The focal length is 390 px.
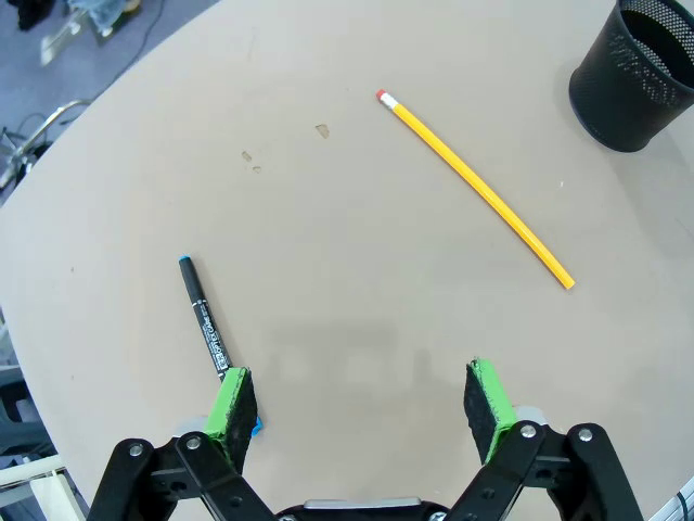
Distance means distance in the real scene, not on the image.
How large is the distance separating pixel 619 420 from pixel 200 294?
30.8 cm

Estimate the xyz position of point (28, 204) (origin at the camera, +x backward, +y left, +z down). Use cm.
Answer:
(-30.4, 32.5, -6.3)

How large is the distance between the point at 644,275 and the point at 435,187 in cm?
16.6

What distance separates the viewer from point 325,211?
259 mm

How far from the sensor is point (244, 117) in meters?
0.276

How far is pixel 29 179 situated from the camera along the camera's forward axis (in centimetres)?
30.8

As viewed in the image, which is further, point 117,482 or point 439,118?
point 439,118

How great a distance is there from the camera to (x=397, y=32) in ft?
0.877

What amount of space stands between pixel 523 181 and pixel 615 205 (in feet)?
0.241

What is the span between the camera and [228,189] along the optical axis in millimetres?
271

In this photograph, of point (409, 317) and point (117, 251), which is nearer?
point (409, 317)

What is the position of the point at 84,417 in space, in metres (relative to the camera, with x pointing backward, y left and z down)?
(-0.269, 0.228, 0.131)

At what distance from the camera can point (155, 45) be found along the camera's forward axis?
1415mm

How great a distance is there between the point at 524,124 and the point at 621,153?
0.267 ft

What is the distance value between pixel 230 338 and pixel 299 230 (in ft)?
0.287

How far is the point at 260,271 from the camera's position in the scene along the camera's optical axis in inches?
10.26

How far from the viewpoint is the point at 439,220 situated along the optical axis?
0.810 ft

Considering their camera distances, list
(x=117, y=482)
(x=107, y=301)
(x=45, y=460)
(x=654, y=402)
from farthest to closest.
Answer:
(x=45, y=460) > (x=107, y=301) > (x=654, y=402) > (x=117, y=482)

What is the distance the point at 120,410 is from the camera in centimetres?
26.5

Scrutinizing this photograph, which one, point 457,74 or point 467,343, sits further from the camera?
point 457,74

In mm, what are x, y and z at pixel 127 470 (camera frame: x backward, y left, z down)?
(-80, 56, 53)

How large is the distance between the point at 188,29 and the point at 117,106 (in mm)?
97

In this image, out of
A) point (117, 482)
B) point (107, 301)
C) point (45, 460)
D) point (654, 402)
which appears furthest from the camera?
point (45, 460)
